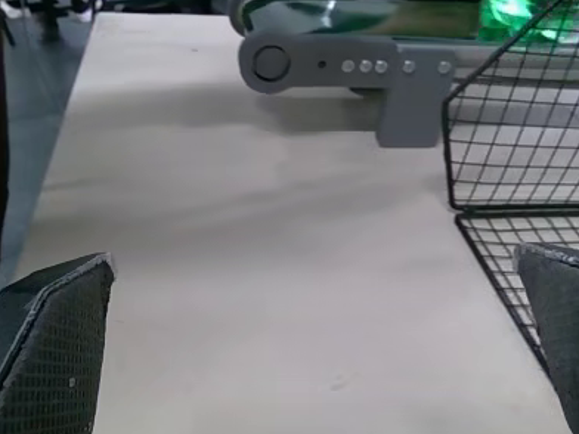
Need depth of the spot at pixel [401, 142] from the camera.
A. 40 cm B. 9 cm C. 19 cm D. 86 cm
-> A
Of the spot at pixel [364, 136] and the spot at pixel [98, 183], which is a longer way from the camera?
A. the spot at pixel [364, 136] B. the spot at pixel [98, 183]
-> A
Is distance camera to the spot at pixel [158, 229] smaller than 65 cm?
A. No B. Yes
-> B
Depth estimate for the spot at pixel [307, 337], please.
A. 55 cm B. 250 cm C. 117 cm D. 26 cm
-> D
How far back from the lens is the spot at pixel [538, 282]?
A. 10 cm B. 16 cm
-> A
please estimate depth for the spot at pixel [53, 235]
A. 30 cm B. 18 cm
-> A
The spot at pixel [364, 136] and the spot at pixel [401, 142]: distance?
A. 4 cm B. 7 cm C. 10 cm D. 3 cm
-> D
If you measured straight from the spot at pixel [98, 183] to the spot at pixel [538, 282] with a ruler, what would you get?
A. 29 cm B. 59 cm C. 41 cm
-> A
